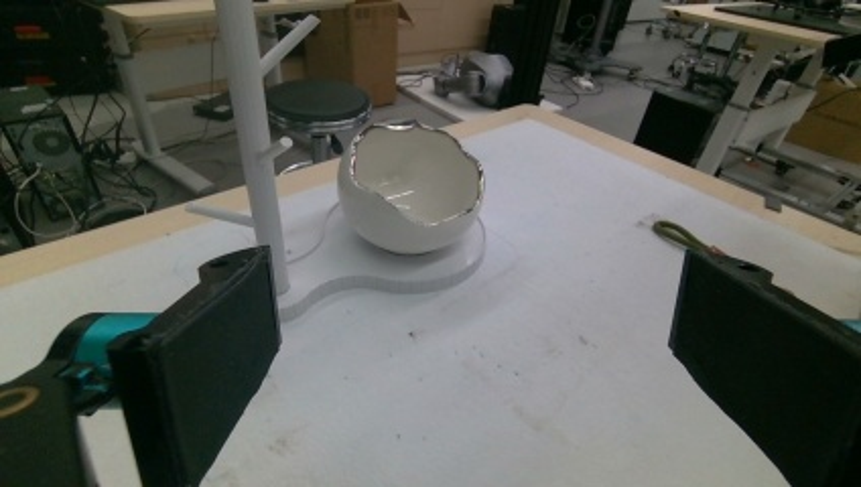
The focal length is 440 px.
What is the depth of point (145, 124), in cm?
164.2
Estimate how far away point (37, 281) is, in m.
0.374
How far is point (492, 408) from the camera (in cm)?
31.7
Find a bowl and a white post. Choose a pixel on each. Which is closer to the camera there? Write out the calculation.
Bowl: at (411, 177), depth ≈ 45.3 cm
White post: at (238, 27), depth ≈ 24.5 cm
Comparison: 24.5 < 45.3
Answer: white post
